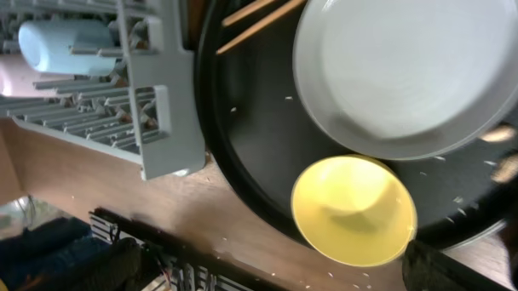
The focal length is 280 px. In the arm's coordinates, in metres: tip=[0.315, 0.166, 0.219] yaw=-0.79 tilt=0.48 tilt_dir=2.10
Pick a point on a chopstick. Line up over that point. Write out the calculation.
Chopstick: pixel (279, 12)
Where the gripper would land: (368, 127)
Gap right in the image ~ -0.102 m
Gap up in the image ~ 0.113 m
Image right, in the arm's axes = (cos(yaw), sin(yaw)) = (cos(-0.79), sin(-0.79)) = (0.704, -0.710)
Image up, in the arm's axes = (-sin(yaw), cos(yaw)) = (0.710, 0.704)
Move = gap right * image right + gap up * image up = -0.102 * (0.704, -0.710) + 0.113 * (0.710, 0.704) = (0.008, 0.152) m
New position = tip + move = (0.315, 0.166) + (0.008, 0.152) = (0.323, 0.318) m
Distance to move = sqrt(0.008**2 + 0.152**2) = 0.152 m
Lined up to begin with (within 0.02 m)? 0.152 >= 0.02, so no
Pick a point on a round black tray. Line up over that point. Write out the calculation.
Round black tray: pixel (266, 139)
Where the gripper would land: (368, 127)
Gap right in the image ~ -0.121 m
Gap up in the image ~ -0.030 m
Image right, in the arm's axes = (cos(yaw), sin(yaw)) = (cos(-0.79), sin(-0.79)) = (0.704, -0.710)
Image up, in the arm's axes = (-sin(yaw), cos(yaw)) = (0.710, 0.704)
Move = gap right * image right + gap up * image up = -0.121 * (0.704, -0.710) + (-0.030) * (0.710, 0.704) = (-0.106, 0.065) m
New position = tip + move = (0.315, 0.166) + (-0.106, 0.065) = (0.209, 0.231) m
Distance to move = sqrt((-0.106)**2 + 0.065**2) = 0.124 m
Lined up to begin with (within 0.02 m)? 0.124 >= 0.02, so no
